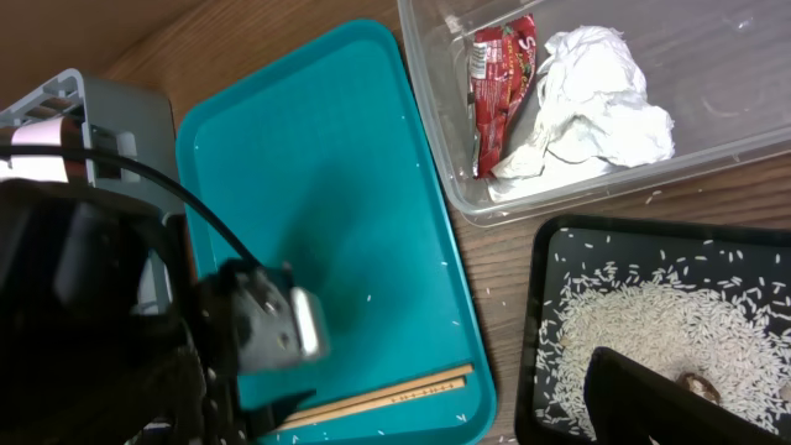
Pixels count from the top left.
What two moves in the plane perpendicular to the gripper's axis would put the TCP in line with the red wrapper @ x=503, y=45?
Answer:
right by 9.0 cm / up by 6.6 cm
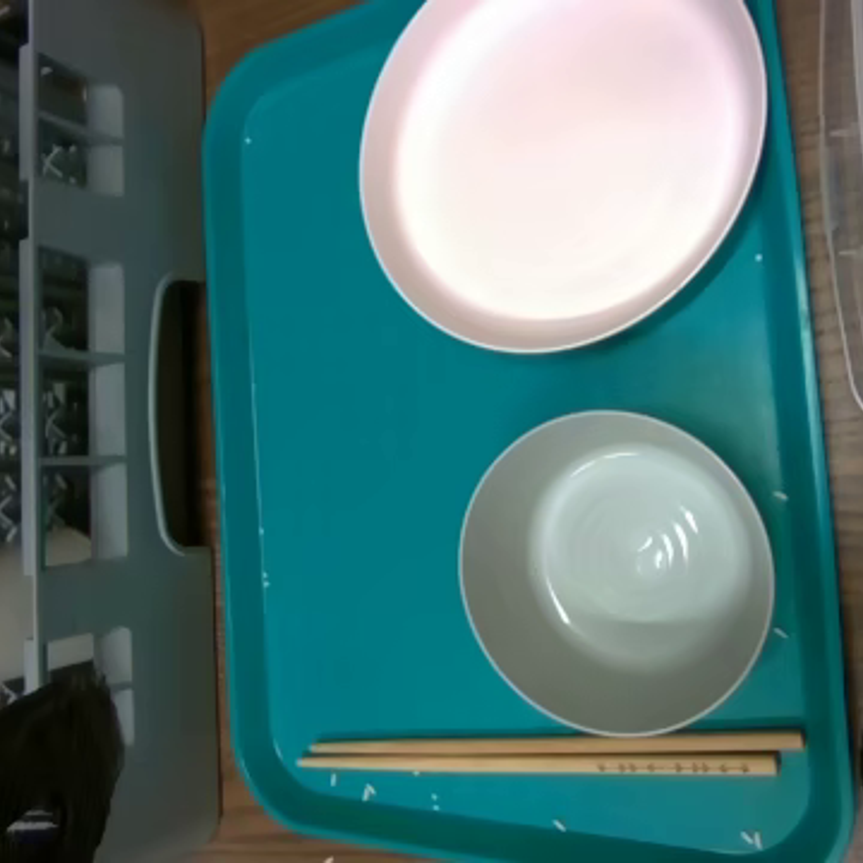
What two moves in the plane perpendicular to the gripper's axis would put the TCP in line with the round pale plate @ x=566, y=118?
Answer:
right by 3.4 cm / up by 5.3 cm
